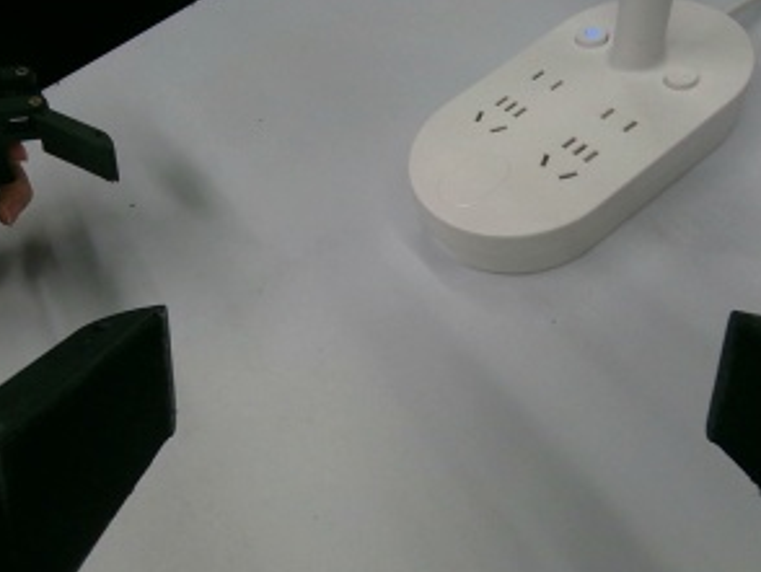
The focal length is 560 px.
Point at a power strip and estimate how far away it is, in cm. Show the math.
Pixel: (552, 148)
Endpoints: (433, 235), (734, 24)
Size in the image = √((734 − 433)² + (235 − 24)²) = 368 px
Real size ≈ 17.6 cm
Distance = focal length × real size / size in the image = 560 × 17.6 / 368 = 26.8 cm
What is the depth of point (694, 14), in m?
0.275
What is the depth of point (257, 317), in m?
0.280
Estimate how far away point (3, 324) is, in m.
0.320
